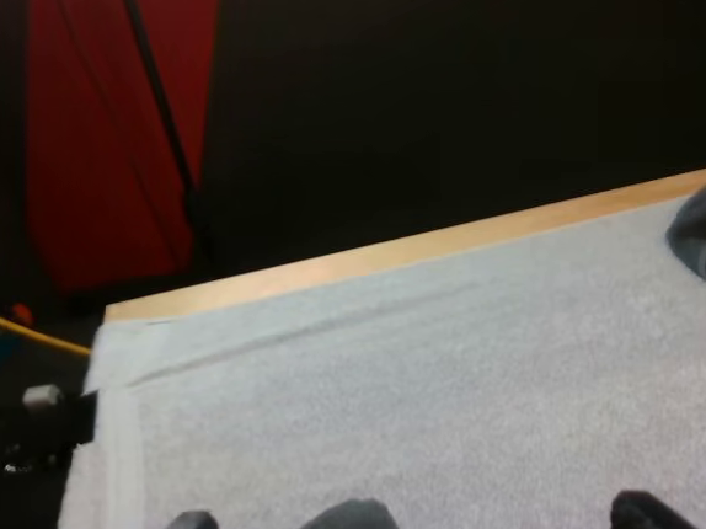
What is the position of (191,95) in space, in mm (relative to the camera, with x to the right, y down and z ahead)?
(-240, -252, 1131)

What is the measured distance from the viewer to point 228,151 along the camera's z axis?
3.891ft

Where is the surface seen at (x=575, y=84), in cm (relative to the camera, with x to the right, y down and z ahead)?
(34.9, -28.3, 117.5)

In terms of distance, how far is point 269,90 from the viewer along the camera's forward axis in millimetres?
1136

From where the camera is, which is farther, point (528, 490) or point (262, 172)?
point (262, 172)

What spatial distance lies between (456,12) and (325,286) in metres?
0.611

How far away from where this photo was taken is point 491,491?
461mm

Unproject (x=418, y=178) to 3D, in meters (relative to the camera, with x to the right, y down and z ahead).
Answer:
(0.108, -0.141, 1.229)

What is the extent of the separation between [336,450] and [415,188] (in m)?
0.773

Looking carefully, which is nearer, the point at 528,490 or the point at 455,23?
the point at 528,490

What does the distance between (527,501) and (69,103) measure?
0.934 meters

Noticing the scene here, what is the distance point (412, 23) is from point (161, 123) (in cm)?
40.5

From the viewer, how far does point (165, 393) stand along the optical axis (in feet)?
1.950

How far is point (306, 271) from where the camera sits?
668 mm

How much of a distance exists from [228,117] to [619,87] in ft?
2.025

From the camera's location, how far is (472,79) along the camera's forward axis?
3.780 ft

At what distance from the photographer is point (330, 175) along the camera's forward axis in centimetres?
121.6

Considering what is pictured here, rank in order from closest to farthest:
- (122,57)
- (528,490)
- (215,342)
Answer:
(528,490)
(215,342)
(122,57)

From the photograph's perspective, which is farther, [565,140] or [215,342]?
[565,140]

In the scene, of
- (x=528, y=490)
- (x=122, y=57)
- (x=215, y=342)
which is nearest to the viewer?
(x=528, y=490)

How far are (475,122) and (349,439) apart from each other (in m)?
0.777

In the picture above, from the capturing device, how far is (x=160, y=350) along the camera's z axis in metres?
0.628

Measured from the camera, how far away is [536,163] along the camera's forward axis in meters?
1.237
